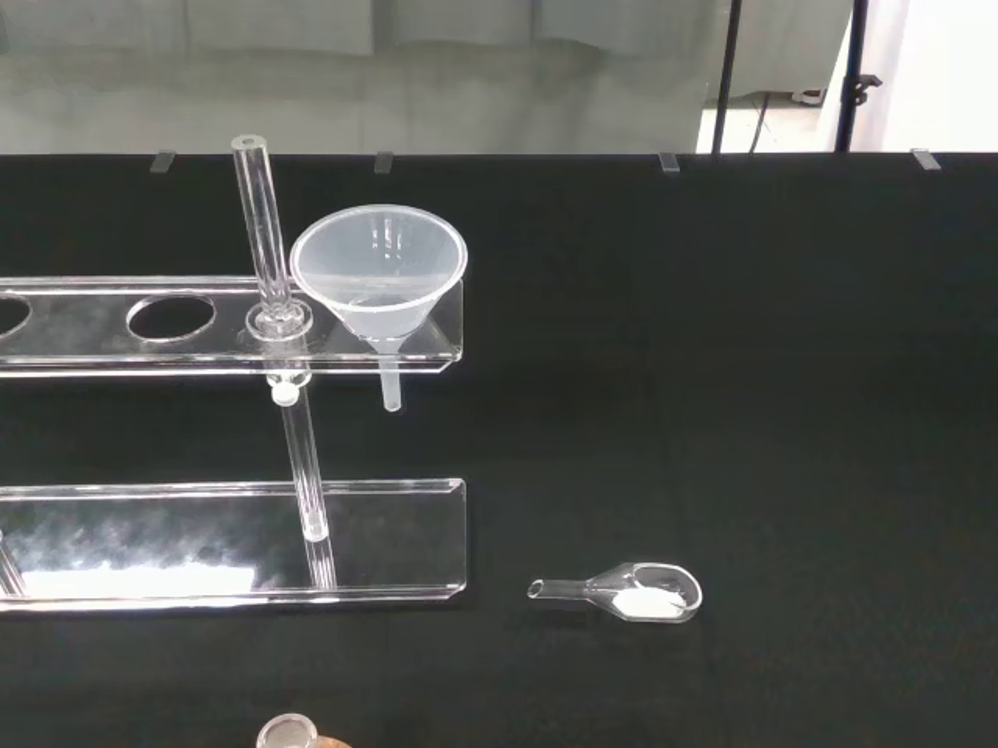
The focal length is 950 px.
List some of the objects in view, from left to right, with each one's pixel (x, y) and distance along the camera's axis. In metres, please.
- clear glass tube: [11, 580], 0.603 m
- clear glass tube: [250, 153], 0.455 m
- clear glass tube: [297, 418], 0.557 m
- clear acrylic rack: [307, 538], 0.623 m
- clear plastic funnel: [381, 270], 0.518 m

